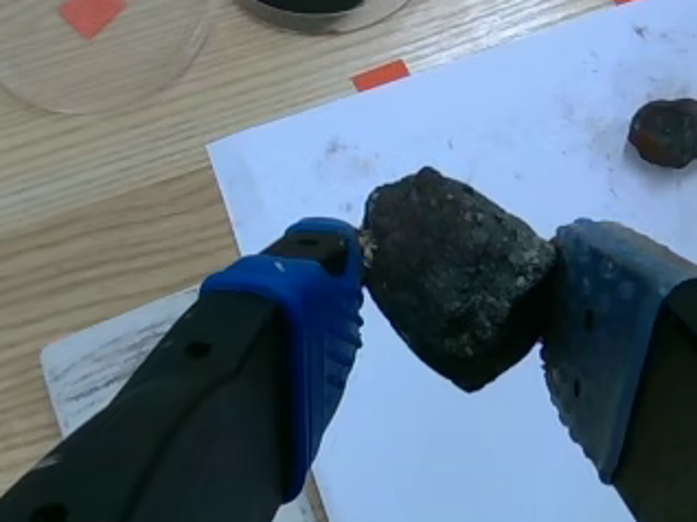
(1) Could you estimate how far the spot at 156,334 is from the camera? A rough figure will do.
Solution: 272 millimeters
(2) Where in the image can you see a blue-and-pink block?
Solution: Can't see any blue-and-pink block
